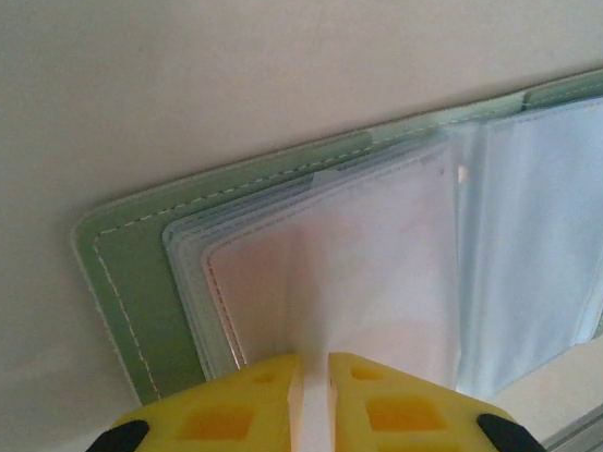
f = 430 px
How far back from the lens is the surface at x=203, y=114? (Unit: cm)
The estimated depth of the surface at x=203, y=114 from the camera is 7.4 centimetres.
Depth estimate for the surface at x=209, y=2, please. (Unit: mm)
In camera coordinates, the surface at x=209, y=2 has a depth of 67 millimetres.
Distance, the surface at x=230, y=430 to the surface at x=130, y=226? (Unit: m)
In the real scene, the surface at x=230, y=430 and the surface at x=130, y=226 are separated by 0.039 metres, point to point.
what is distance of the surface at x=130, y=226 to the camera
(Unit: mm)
The range from the camera to the surface at x=130, y=226 is 75 millimetres.
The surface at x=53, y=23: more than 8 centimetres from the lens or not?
No
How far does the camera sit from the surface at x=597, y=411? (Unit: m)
The depth of the surface at x=597, y=411 is 0.223 metres.
